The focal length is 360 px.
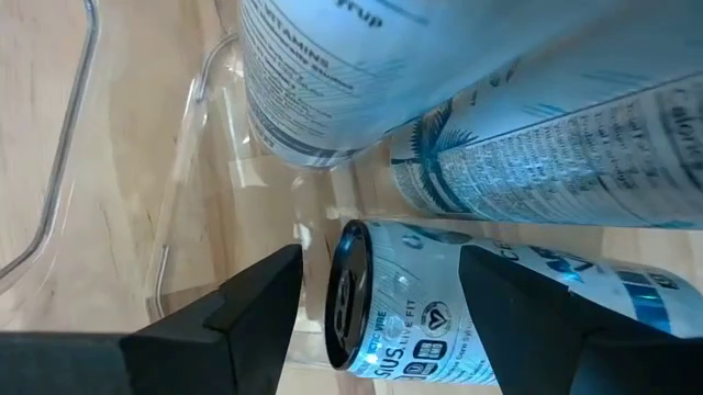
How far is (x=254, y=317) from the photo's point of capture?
0.068 meters

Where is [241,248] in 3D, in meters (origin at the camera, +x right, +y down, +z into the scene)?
(-0.041, 0.018, 0.130)

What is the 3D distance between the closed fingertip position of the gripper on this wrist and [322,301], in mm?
42

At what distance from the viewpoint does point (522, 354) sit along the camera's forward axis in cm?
7.5

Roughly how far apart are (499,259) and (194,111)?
0.355ft

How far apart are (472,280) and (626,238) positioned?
14.3cm

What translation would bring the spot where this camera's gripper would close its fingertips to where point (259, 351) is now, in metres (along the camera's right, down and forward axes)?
(-0.029, 0.012, -0.038)

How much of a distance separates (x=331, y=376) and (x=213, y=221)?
0.253 ft

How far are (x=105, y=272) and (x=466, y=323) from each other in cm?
11.7

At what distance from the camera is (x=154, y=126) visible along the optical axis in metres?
0.119

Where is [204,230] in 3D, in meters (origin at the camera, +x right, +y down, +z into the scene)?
(-0.053, 0.011, 0.126)

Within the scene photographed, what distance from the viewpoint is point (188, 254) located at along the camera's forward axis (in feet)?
0.408

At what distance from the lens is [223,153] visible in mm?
126

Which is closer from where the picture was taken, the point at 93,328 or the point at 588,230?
the point at 93,328

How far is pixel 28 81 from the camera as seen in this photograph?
108 mm

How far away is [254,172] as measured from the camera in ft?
0.425

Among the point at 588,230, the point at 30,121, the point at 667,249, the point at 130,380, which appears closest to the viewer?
the point at 130,380

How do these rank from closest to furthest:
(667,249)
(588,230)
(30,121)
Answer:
(30,121) < (588,230) < (667,249)

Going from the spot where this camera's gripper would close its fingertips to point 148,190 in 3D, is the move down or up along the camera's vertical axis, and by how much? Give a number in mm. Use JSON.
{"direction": "up", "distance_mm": 23}

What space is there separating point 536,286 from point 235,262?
9.8 cm

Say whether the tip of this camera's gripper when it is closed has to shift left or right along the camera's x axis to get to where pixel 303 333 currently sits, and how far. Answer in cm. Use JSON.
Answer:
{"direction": "left", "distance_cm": 3.0}

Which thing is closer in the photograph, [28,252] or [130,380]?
[130,380]

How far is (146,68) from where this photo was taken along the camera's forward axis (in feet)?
0.386

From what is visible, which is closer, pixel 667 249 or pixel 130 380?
pixel 130 380

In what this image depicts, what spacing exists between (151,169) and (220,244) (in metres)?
0.034

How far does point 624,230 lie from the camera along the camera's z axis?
185mm

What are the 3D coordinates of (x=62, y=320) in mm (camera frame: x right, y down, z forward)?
(-95, 39, 114)
